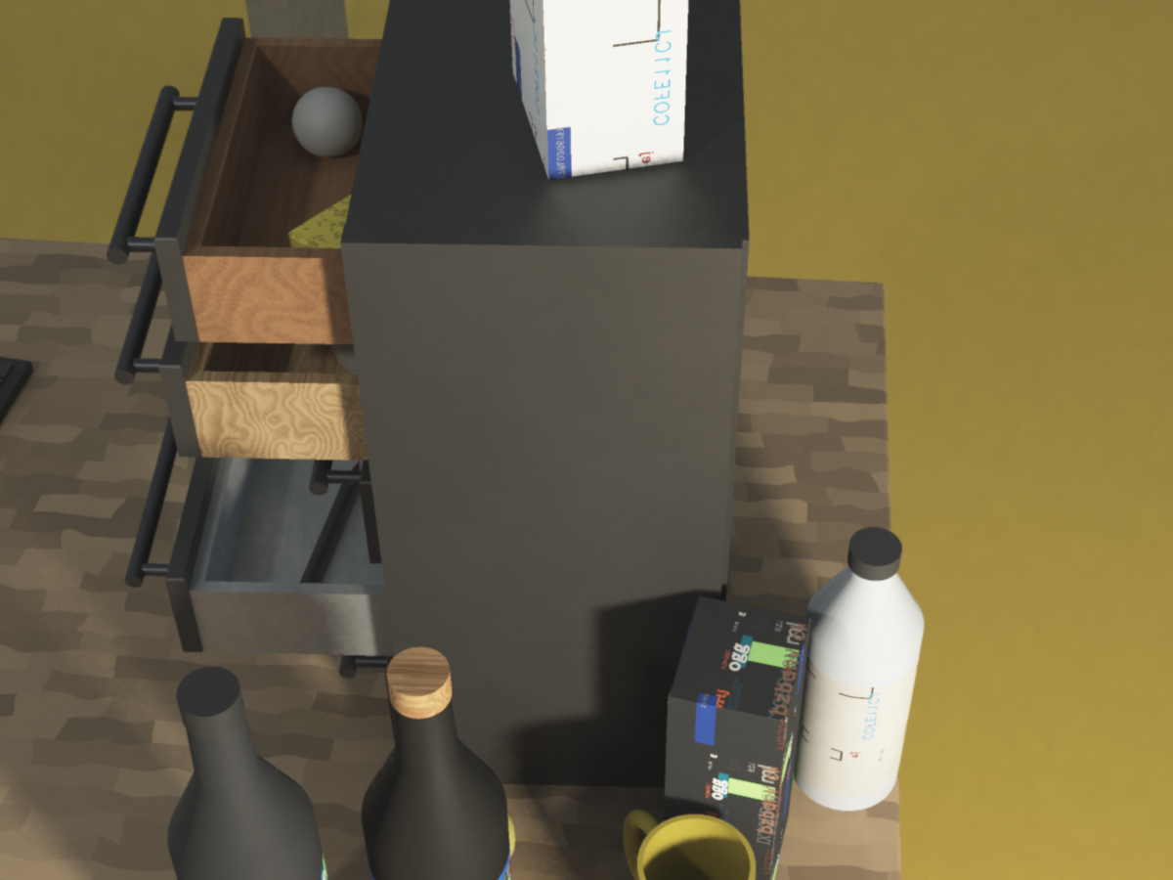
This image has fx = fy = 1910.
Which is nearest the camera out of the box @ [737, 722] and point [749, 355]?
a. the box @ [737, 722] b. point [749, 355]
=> a. the box @ [737, 722]
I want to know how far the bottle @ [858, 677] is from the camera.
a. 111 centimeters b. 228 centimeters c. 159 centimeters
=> a. 111 centimeters
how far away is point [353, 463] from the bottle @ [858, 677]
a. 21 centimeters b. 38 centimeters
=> b. 38 centimeters
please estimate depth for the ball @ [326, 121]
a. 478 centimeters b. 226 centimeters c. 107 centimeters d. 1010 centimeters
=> c. 107 centimeters
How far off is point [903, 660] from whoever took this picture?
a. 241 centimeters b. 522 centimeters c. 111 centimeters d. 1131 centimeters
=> c. 111 centimeters
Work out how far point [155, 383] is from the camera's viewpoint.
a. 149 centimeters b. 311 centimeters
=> a. 149 centimeters
